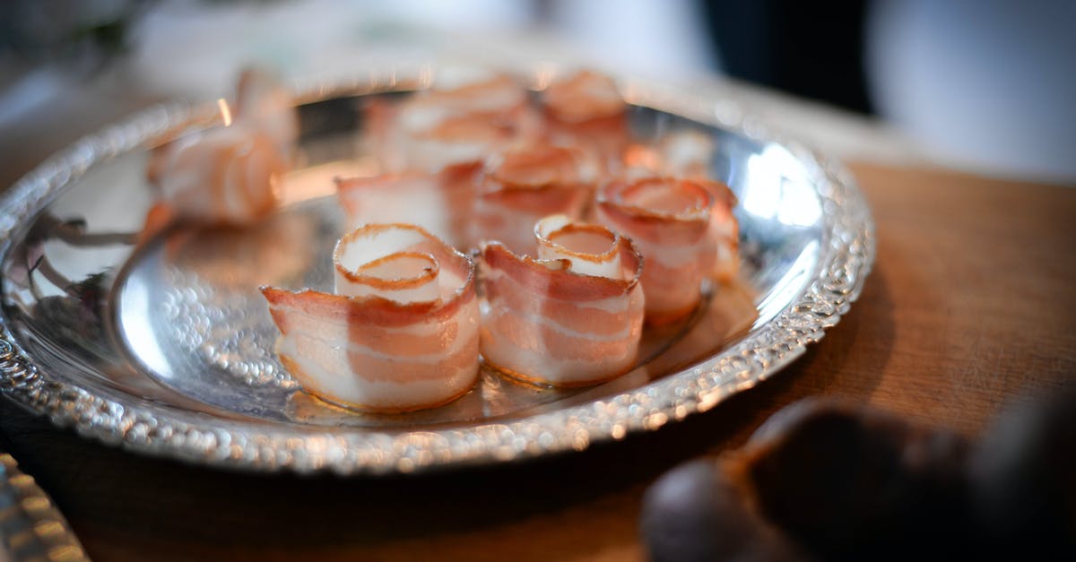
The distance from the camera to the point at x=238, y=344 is 37.2cm.
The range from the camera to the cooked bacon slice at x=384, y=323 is 32.6cm.
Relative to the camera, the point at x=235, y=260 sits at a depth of 43.3cm.
